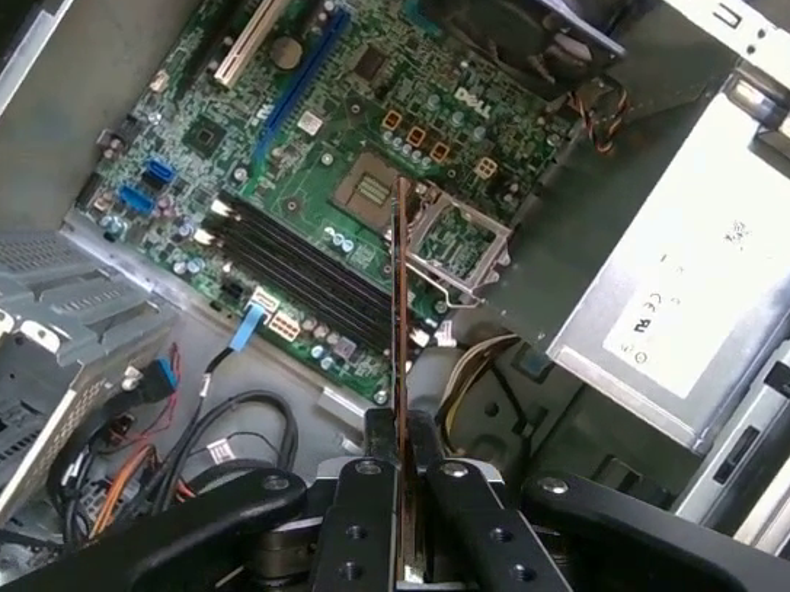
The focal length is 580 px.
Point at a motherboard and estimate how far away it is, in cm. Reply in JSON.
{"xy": [309, 89], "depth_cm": 37.0}
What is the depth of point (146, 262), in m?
0.383
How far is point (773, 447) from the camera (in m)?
0.230
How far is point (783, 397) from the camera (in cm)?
23.1
